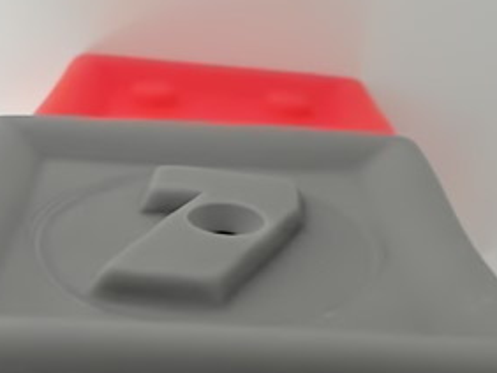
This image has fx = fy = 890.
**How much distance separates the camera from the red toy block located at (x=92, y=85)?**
15.2 centimetres

